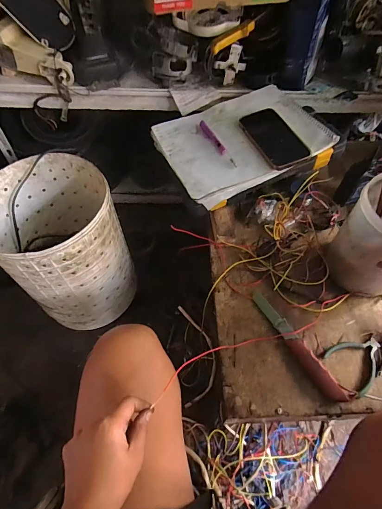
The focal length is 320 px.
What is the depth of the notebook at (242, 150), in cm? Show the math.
Opposite edges: (180, 182), (324, 124)
Real size ≈ 31.5 cm
Apparent size = √((324 - 180)² + (182 - 124)²) = 155 px
Distance from the camera = focal length × real size / apparent size = 320 × 31.5 / 155 = 65.0 cm
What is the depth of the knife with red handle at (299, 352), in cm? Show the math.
Opposite edges: (252, 297), (351, 400)
Real size ≈ 23.4 cm
Apparent size = √((351 - 252)² + (400 - 297)²) = 143 px
Distance from the camera = focal length × real size / apparent size = 320 × 23.4 / 143 = 52.4 cm
